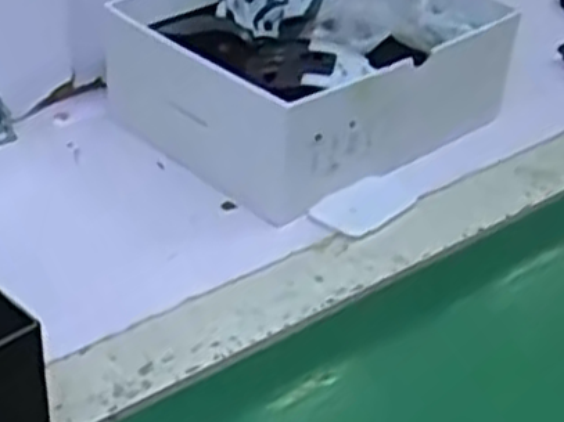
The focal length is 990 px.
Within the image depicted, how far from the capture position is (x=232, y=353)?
533 mm

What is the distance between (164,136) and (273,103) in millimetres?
118

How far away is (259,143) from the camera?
62.9 centimetres

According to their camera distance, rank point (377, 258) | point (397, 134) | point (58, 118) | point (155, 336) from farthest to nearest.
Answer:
point (58, 118), point (397, 134), point (377, 258), point (155, 336)

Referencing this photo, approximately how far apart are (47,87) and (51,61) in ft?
0.06

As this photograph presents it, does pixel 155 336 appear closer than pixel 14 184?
Yes

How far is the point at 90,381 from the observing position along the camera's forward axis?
0.51 meters

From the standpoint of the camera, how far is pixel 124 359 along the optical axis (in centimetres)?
52.4

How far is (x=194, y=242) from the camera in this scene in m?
0.63

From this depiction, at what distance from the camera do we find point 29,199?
0.65 metres

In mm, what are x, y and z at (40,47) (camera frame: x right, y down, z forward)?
(-177, -120, 727)

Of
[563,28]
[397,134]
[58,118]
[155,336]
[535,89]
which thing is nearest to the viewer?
[155,336]

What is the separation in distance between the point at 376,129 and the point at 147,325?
0.22 meters

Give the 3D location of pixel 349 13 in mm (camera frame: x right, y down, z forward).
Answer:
(51, -149, 760)

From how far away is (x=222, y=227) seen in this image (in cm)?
64.4

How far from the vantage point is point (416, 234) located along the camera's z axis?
0.63 metres

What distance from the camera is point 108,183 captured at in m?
0.68

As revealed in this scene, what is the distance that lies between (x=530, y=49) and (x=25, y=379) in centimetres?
64.9

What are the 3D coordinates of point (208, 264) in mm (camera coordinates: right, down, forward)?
(-45, 33, 604)

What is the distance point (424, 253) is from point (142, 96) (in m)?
0.23

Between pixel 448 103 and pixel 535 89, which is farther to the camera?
pixel 535 89

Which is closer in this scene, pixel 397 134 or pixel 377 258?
pixel 377 258

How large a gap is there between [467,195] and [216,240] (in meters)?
0.17
